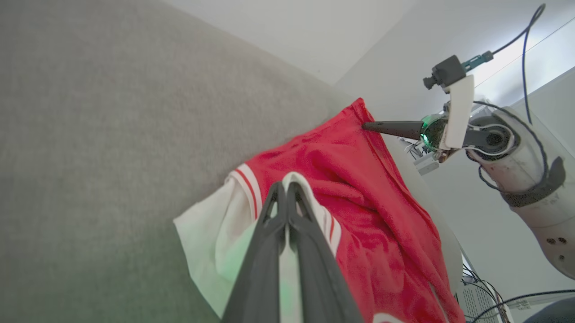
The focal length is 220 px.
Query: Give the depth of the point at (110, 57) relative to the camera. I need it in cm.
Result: About 17.0 cm.
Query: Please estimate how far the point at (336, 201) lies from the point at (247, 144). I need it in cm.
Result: About 12.2 cm.
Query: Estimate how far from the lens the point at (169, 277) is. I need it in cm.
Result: About 11.9 cm.
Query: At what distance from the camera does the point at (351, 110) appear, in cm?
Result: About 40.3 cm.
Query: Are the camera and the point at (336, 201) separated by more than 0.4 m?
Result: No.
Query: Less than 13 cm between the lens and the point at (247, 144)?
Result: No.
